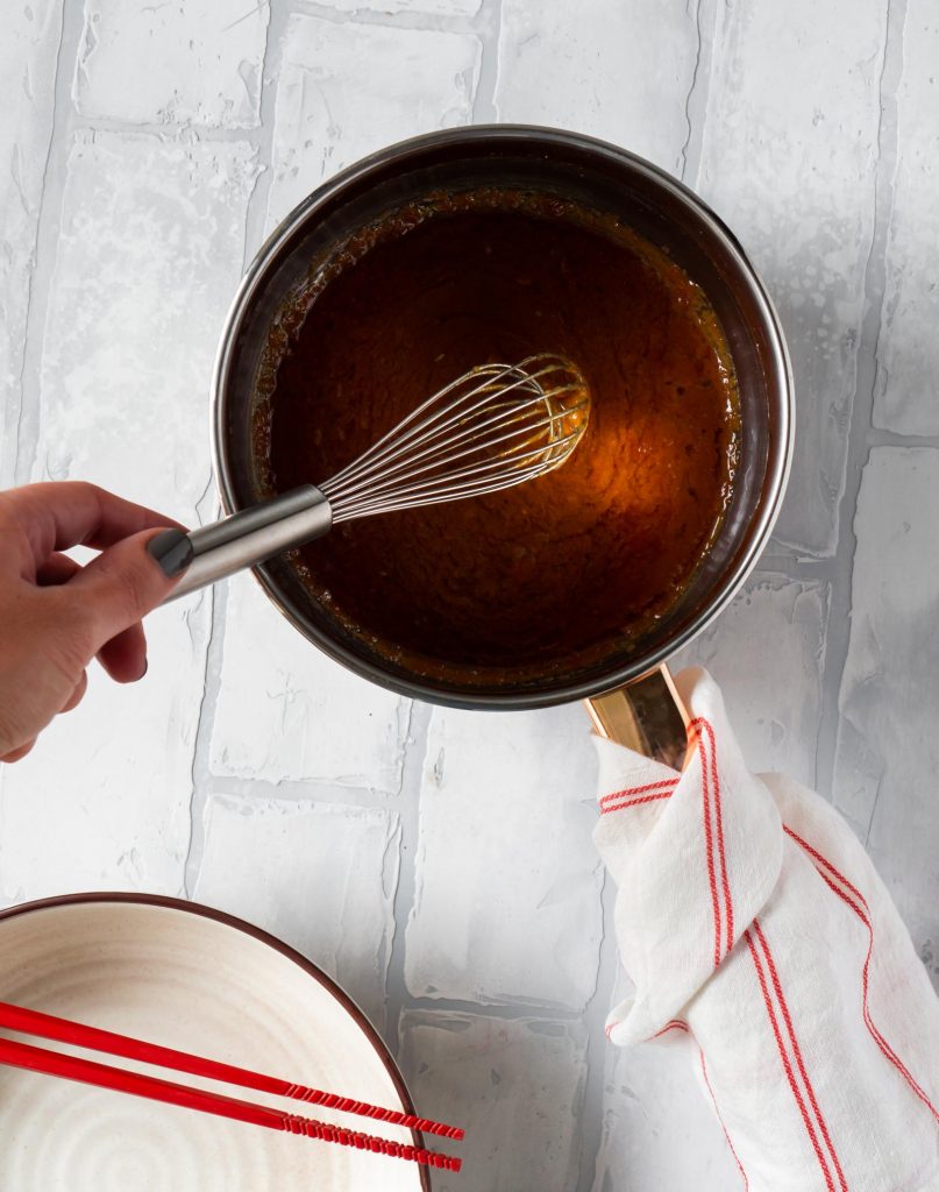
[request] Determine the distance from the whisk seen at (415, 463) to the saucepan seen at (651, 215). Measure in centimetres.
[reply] Approximately 10.7 centimetres.
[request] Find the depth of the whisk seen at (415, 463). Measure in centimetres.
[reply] Somewhere near 53.8 centimetres.
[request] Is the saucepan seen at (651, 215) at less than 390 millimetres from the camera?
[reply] no
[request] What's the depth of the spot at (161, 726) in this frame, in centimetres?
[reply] Roughly 60.0 centimetres from the viewpoint.
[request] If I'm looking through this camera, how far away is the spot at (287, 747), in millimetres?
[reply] Looks like 598 millimetres.
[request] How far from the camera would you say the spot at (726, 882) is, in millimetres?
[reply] The depth is 534 millimetres.
